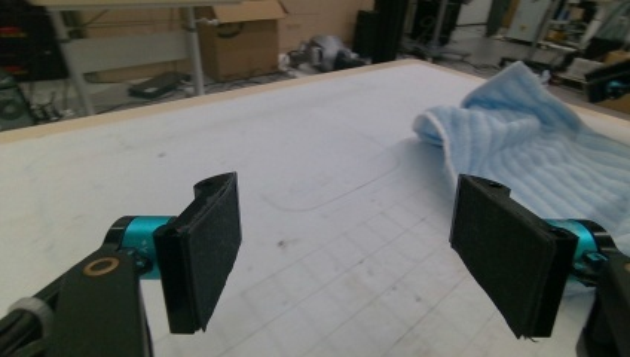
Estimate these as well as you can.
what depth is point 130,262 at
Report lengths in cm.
6.3 centimetres.
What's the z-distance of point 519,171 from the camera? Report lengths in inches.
12.2 inches.
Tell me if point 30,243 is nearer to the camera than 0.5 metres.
Yep.
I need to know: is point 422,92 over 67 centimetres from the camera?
Nope.
